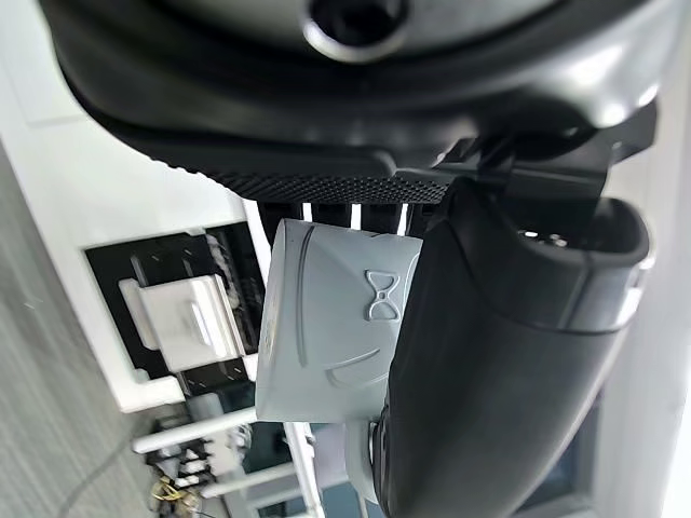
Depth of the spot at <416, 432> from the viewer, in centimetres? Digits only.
7.3
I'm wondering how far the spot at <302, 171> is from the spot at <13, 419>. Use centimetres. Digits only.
141.3
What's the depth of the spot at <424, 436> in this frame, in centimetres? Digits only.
7.2
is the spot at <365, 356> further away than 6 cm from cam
yes
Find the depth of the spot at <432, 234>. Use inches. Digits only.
2.7
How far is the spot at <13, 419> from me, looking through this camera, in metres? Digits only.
0.945
